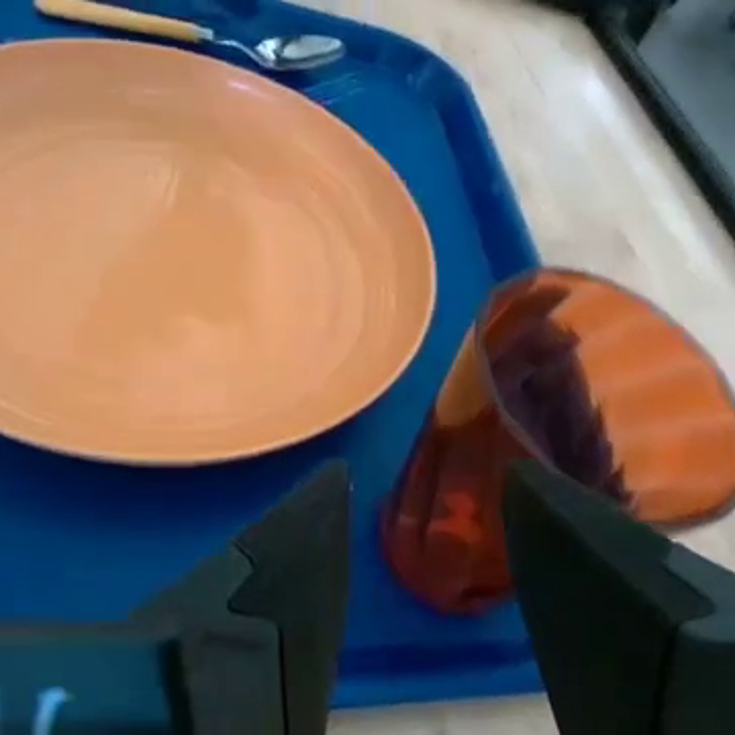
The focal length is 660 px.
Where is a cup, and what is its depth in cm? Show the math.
Position in the image: (586, 388)
Opposite edges: (399, 484), (709, 359)
Span in pixels = √((709 - 399)² + (484 - 359)²) = 334 px
Physical span ≈ 10.5 cm
Distance from the camera = focal length · physical span / span in pixels = 660 · 10.5 / 334 = 20.7 cm
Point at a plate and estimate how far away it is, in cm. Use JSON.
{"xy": [123, 256], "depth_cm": 29.9}
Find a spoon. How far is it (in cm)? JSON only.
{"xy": [286, 52], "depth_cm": 43.5}
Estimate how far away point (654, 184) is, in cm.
51.7
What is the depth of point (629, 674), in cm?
6.4
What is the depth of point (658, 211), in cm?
49.3
